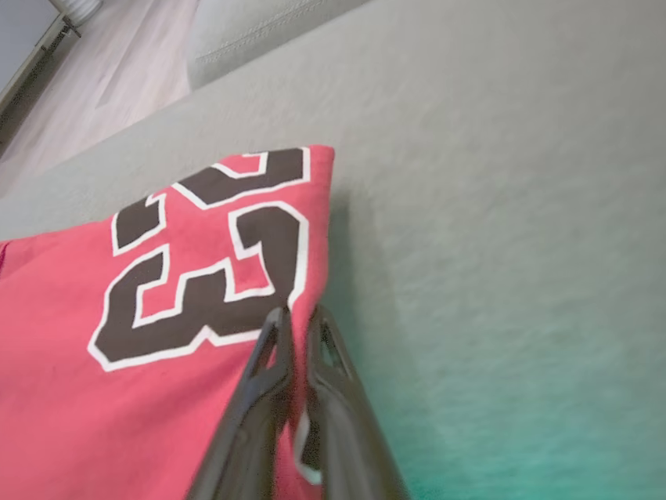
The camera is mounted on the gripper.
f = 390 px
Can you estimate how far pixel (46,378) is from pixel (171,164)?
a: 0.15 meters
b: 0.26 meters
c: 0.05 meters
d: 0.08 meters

a

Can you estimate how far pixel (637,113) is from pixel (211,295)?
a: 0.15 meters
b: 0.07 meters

a

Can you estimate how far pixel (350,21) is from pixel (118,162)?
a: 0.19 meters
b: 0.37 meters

a

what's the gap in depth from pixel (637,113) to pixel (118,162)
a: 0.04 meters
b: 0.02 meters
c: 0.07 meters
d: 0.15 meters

d

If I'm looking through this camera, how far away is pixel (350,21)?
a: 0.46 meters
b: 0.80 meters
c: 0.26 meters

c

